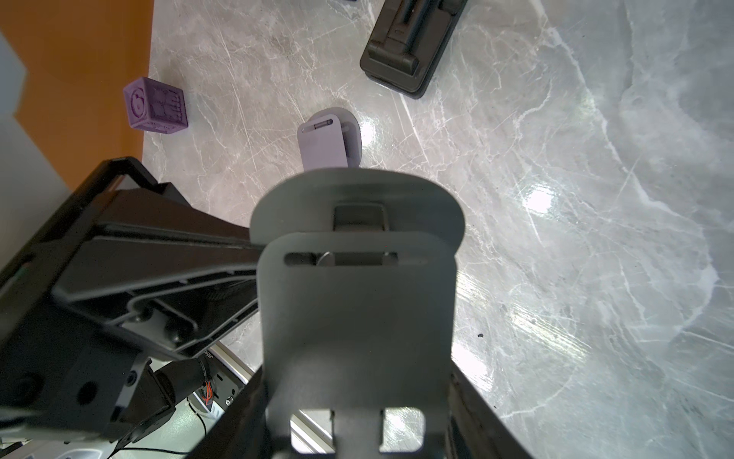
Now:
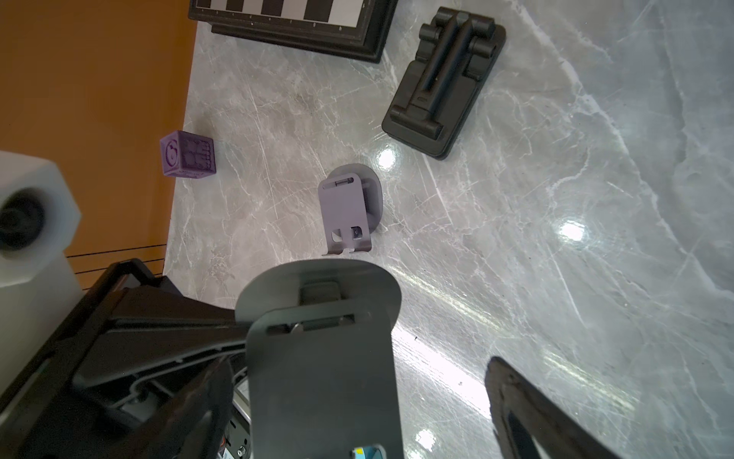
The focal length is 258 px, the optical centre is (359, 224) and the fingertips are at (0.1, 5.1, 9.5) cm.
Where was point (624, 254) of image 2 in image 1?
[577, 177]
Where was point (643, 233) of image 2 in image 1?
[594, 157]
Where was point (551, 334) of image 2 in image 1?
[514, 256]
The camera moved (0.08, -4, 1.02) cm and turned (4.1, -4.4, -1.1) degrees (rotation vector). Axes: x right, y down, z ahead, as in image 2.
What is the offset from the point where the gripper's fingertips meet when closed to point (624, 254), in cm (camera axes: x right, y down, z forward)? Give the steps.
Match in image 1: (577, 177)
Lens distortion: small, but non-square pixels can throw off triangulation
Estimated depth ≈ 19.7 cm
Right of the camera ≈ 20.4 cm
Down from the camera ≈ 2.2 cm
Offset = (right, down, depth) - fingertips = (20.4, 2.2, 19.7) - (0.1, 5.1, 9.5) = (20.3, -2.9, 10.2) cm
Between the fingers? no
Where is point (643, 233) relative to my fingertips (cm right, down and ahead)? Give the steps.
Match in image 1: (594, 157)
Lens distortion: small, but non-square pixels can throw off triangulation
Estimated depth ≈ 19.2 cm
Right of the camera ≈ 21.3 cm
Down from the camera ≈ 0.7 cm
Offset = (right, down, depth) - fingertips = (21.3, 0.7, 19.2) - (0.1, 5.1, 9.5) = (21.2, -4.4, 9.7) cm
Between the fingers? no
